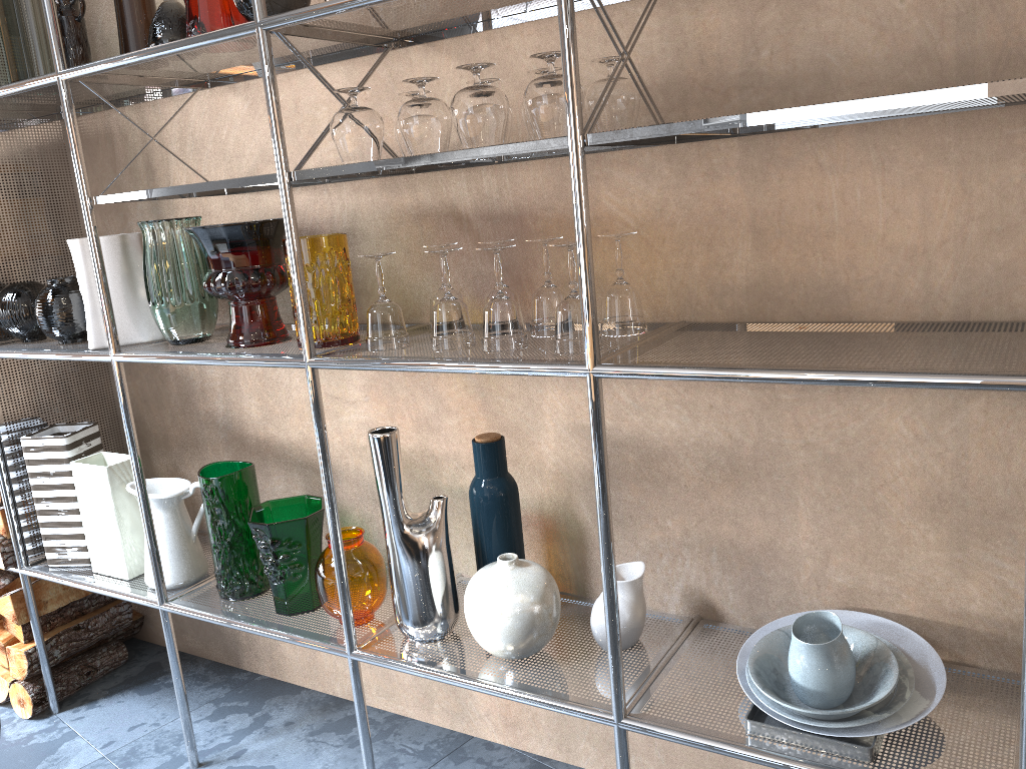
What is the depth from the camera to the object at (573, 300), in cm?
139.3
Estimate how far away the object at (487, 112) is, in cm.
158.0
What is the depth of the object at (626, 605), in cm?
162.6
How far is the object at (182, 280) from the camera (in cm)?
188.9
